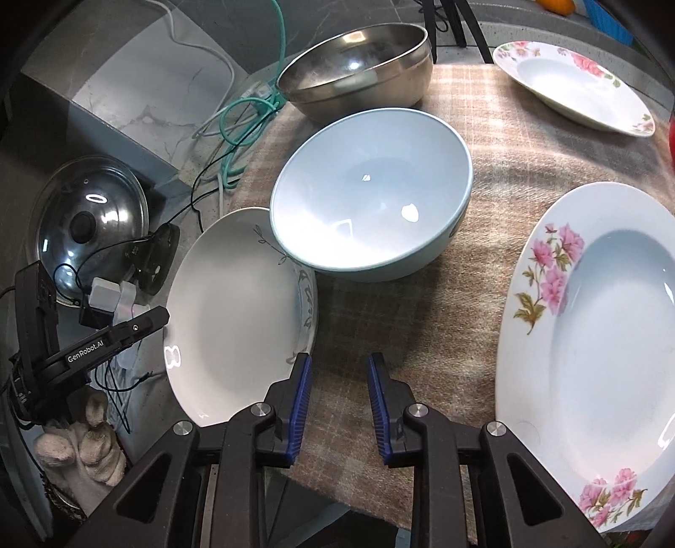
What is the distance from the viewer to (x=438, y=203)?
4.90 inches

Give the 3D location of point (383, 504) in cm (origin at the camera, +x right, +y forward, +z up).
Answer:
(2.8, 12.1, -13.2)

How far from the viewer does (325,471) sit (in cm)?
14.4

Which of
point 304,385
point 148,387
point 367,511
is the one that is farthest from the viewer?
point 148,387

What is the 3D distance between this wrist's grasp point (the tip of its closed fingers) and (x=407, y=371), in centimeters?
4.0

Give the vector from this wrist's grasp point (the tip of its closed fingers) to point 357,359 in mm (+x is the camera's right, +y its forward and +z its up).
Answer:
(10, 26, -4)

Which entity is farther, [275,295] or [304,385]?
[275,295]

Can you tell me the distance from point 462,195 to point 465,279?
0.056 metres

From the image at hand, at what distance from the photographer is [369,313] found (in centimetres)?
16.0

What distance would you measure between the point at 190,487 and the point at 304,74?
1.033 feet

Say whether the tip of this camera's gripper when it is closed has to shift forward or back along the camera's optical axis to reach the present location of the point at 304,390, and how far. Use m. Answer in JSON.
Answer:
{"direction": "back", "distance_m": 0.036}

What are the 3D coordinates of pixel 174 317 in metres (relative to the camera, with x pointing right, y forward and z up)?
(-0.161, 0.218, -0.024)

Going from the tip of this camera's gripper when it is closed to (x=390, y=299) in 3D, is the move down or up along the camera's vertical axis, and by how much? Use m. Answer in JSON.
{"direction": "up", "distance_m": 0.033}

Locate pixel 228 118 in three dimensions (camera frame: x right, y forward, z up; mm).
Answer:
(-224, 404, 353)

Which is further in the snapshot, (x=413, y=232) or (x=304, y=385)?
(x=413, y=232)

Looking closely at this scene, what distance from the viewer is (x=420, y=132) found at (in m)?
0.123

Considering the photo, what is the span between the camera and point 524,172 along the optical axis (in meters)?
0.130

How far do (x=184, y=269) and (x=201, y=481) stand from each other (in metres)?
0.218

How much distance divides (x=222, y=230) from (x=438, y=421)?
8.72 inches

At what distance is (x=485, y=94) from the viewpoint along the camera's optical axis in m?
0.161

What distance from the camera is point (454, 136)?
0.339 feet

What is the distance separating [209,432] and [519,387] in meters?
0.124

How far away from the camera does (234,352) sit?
0.204 m

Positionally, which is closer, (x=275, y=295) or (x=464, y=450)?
(x=464, y=450)

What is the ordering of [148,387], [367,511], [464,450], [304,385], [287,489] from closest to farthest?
[464,450]
[304,385]
[367,511]
[287,489]
[148,387]

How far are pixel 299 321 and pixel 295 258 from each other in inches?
2.76

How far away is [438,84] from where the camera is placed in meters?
0.187
